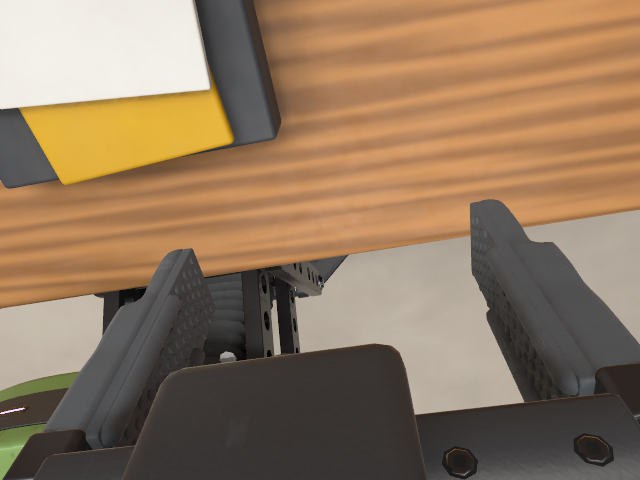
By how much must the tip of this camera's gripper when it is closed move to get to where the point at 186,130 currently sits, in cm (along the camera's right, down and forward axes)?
(-9.8, -8.3, 15.4)

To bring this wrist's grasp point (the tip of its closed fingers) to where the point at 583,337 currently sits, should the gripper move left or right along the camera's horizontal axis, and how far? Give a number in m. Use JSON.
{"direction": "right", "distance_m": 0.048}

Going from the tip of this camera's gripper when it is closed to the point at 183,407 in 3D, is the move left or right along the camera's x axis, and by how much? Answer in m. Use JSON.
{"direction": "left", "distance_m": 0.021}

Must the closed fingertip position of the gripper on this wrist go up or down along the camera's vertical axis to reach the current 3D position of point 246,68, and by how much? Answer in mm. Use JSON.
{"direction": "up", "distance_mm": 122}

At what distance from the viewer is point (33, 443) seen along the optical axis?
0.091 m

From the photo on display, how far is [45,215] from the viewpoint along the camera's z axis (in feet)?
1.343

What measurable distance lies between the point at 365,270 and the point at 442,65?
1.111 m

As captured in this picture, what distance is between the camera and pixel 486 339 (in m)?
1.559

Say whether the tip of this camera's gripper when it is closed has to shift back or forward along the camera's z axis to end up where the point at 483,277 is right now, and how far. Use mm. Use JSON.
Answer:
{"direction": "back", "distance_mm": 18}

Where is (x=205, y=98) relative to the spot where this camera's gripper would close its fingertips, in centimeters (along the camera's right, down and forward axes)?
(-8.2, -10.2, 14.3)

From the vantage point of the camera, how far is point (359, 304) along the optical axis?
1493 millimetres

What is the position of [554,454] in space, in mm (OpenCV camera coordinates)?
(32, 29, 61)

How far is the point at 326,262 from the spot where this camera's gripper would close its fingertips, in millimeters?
965

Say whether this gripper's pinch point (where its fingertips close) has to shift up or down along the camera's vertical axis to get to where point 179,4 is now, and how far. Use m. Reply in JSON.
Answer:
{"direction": "up", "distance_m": 0.147}

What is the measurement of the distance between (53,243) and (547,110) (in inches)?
17.84

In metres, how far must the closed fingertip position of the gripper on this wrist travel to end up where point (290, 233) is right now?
0.258

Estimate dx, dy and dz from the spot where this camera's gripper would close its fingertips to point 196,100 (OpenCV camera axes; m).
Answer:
(-0.088, -0.101, 0.144)

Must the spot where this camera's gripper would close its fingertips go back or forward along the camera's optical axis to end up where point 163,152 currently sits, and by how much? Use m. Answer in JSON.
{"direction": "forward", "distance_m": 0.162}

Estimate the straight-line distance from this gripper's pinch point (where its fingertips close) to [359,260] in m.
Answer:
1.256

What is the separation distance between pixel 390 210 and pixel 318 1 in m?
0.178
